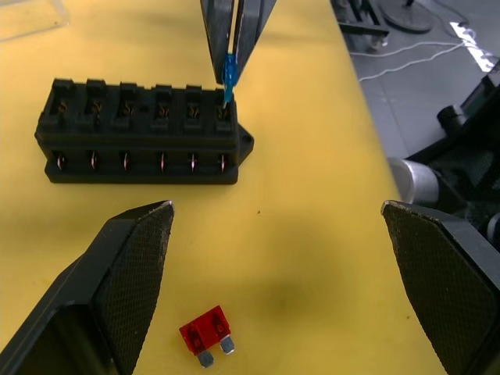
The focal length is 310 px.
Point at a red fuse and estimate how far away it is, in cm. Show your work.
Location: (207, 337)
Edge pixels: (190, 350), (229, 326)
Size in the image = √((229 - 190)² + (350 - 326)²) = 46 px
Physical size ≈ 1.7 cm
Distance from the camera = focal length × physical size / size in the image = 310 × 1.7 / 46 = 11.5 cm
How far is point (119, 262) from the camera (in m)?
0.063
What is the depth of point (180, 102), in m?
0.154
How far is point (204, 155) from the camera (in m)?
0.151
